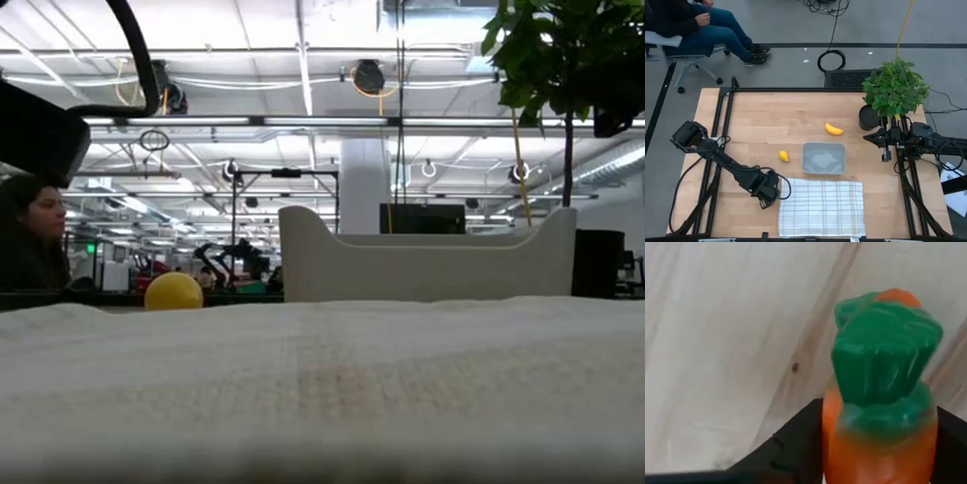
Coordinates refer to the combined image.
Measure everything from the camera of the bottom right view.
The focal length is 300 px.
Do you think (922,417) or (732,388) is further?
(732,388)

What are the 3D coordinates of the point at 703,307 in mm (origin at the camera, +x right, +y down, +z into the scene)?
(-34, -18, 104)

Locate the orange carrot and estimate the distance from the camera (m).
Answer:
(879,454), 0.067 m

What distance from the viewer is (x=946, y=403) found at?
10.2 cm

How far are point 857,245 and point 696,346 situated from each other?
0.064 metres

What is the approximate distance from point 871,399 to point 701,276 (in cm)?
7.0

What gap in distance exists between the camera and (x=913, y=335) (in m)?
0.064

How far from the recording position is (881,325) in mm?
66

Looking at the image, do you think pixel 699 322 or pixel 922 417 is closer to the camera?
pixel 922 417

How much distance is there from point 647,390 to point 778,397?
0.048m

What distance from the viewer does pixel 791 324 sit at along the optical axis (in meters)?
0.102

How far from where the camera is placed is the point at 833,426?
0.074 meters

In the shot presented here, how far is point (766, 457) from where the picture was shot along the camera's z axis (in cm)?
6.7

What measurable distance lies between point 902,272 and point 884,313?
0.031 metres

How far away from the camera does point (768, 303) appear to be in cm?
10.1

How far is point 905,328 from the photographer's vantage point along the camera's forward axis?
65 mm

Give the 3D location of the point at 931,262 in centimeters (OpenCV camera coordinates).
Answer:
(4.0, -3.2, 8.9)

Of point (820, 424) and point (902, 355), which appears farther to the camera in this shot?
point (820, 424)
